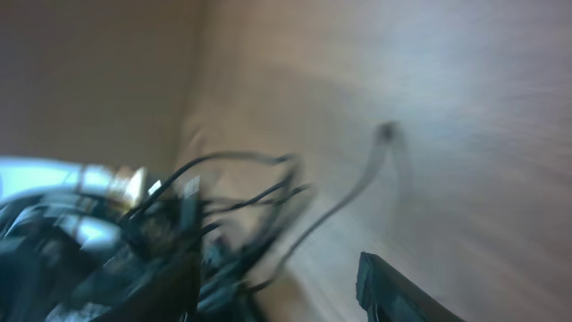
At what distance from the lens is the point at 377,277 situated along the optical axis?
0.261ft

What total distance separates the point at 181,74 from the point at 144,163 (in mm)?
281

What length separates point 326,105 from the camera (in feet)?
1.163

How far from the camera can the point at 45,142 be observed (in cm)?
70.9

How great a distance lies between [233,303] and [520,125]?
43.4 centimetres

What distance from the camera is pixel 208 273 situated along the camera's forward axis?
1.734ft

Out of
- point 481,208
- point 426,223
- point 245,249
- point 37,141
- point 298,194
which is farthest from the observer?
point 37,141

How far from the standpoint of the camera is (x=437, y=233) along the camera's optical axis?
23.9 cm

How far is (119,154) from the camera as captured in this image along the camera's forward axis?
806 mm

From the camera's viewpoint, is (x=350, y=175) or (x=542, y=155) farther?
(x=350, y=175)

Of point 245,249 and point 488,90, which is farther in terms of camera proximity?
point 245,249

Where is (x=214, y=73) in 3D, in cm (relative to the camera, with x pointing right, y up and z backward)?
(-15.3, 19.3, -64.8)

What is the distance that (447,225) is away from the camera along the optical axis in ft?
0.763

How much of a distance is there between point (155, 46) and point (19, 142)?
0.396 metres

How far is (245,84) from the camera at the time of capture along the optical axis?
52.9 cm

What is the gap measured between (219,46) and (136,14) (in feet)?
0.778

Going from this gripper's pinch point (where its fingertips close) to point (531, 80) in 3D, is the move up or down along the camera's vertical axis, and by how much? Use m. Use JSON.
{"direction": "up", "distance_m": 0.088}

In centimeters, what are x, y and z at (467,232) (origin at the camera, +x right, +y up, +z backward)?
(14.2, -5.5, -22.0)

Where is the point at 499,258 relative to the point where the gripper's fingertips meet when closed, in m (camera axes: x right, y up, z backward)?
(0.153, -0.035, -0.108)

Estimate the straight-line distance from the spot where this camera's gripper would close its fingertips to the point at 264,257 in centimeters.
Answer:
37.2

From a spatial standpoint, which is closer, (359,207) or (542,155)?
(542,155)

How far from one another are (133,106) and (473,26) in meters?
0.773

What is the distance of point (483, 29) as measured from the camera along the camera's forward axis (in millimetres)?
219

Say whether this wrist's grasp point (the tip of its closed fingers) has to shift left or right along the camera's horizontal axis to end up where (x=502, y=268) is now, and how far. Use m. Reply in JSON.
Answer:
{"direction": "right", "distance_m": 0.154}

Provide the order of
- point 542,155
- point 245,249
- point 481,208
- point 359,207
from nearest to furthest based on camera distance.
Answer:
point 542,155, point 481,208, point 359,207, point 245,249

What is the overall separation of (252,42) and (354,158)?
318 millimetres

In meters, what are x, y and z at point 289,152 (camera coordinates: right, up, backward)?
(0.008, 0.011, -0.411)
